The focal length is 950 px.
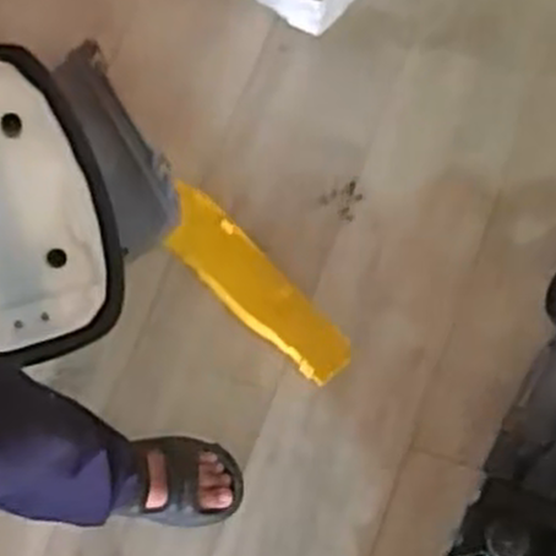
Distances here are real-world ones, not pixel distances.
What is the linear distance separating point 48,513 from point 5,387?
0.902 ft

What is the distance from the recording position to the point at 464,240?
1.333 metres

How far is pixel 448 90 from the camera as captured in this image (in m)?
1.428

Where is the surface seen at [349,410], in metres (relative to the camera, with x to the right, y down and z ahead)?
(0.098, 0.182, 1.277)

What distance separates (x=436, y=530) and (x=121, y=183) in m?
0.615

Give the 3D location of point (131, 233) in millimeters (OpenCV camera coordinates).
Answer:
(-190, -55, 1298)

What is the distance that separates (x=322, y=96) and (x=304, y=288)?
0.976ft

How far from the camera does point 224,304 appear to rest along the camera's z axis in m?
1.328

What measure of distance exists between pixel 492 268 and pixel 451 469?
0.938 feet

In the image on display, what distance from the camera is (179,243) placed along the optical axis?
1355 mm

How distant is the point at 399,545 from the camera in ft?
4.004

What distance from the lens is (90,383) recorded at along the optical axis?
4.311 feet

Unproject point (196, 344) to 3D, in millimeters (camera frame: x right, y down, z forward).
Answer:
(-110, 94, 1322)

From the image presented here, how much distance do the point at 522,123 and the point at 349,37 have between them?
0.286 metres

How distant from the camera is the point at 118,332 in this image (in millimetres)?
1335

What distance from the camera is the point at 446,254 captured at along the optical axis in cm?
132.7

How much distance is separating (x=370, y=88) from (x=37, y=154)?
49.5 centimetres

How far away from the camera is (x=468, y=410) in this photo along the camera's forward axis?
4.093ft
